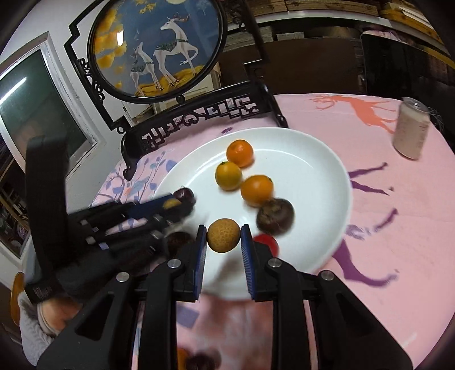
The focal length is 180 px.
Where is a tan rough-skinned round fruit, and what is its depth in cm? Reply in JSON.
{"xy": [223, 235], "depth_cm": 11.1}
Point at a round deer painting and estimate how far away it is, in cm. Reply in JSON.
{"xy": [159, 45], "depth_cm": 24.8}
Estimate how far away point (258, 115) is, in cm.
37.9
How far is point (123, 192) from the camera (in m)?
0.362
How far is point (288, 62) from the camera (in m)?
0.747
